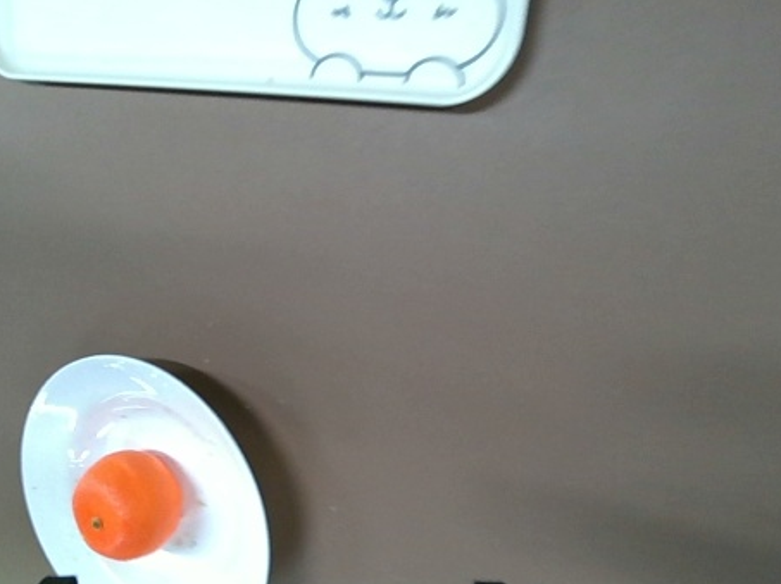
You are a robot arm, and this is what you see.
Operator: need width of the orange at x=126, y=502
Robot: I'd estimate 7 cm.
